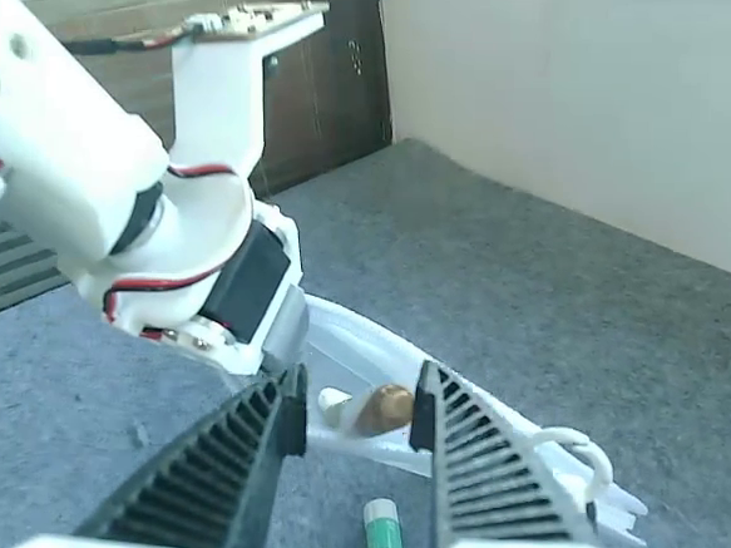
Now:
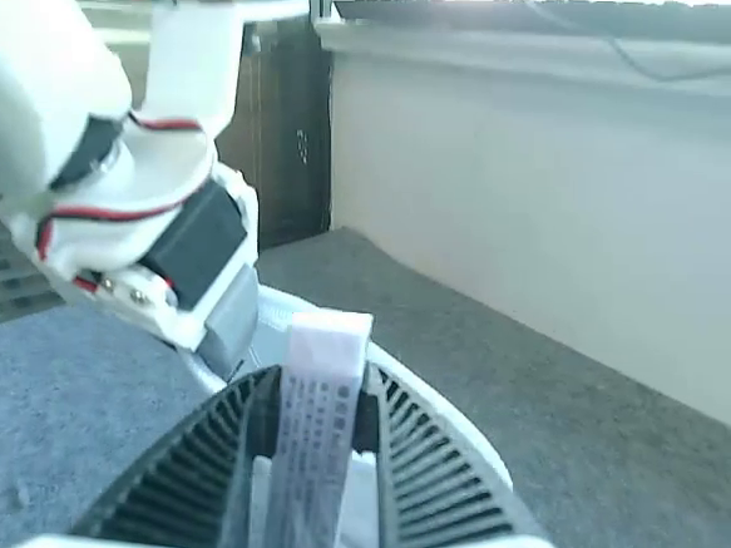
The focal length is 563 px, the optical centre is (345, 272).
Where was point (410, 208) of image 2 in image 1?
[477, 111]
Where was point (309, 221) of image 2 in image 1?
[369, 134]
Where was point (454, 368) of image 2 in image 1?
[536, 279]
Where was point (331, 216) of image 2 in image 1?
[392, 127]
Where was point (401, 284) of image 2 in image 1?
[473, 194]
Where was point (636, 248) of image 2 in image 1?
out of view
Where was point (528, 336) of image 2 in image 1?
[615, 237]
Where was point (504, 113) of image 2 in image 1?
out of view
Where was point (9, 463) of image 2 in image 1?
[125, 405]
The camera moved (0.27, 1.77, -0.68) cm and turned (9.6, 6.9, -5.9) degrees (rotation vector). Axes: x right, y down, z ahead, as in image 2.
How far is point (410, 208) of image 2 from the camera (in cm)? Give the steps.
In image 1: (477, 111)
Lens distortion: small
Without the rotation = (477, 111) rotated by (-9.6, -6.9, 5.9) degrees = (414, 222)
Shift in y = 222 - 208 = 14 px
Pixels from centre = 222 - 272 = -50 px
Depth = (focal length * move down - pixels from centre * move ahead) / shift = (563 * 1.77 - (-50) * (-0.68)) / 14 = (996.51 - 34) / 14 = 962.51 / 14 = 68.8 cm
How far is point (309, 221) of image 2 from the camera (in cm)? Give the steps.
In image 1: (369, 134)
Lens distortion: small
Without the rotation = (369, 134) rotated by (-9.6, -6.9, 5.9) degrees = (310, 230)
Shift in y = 230 - 221 = 9 px, too small to triangulate
Depth by eye ≈ 81.5 cm
